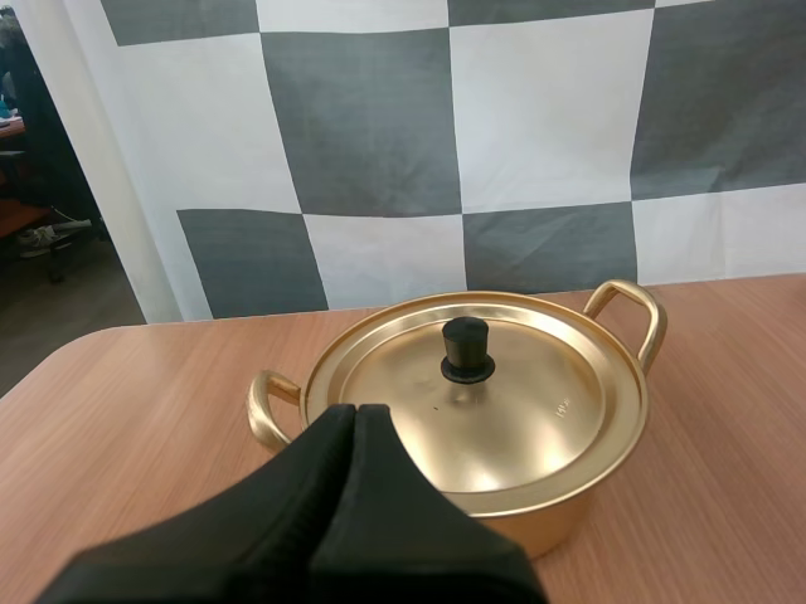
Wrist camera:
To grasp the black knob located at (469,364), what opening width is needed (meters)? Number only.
0.019
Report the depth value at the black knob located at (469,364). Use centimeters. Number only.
23.9
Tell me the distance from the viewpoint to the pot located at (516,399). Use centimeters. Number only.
22.8
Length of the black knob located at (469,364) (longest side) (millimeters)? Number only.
32
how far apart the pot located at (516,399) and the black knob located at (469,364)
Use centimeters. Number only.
2.8
